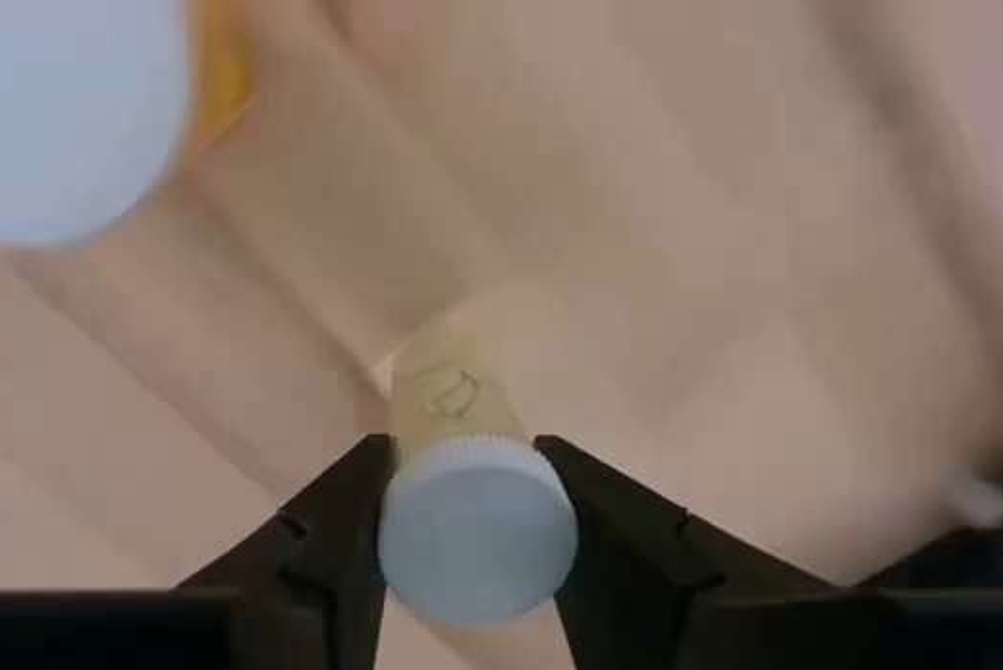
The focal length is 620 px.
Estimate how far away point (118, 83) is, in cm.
6.7
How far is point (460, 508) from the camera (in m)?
0.081
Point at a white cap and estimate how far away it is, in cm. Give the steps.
Pixel: (477, 547)
Endpoints: (478, 435), (478, 622)
Size in the image = 622 - 435 = 187 px
Physical size ~ 2.6 cm
Distance = focal length * physical size / size in the image = 620 * 2.6 / 187 = 8.6 cm
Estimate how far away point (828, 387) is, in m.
0.163
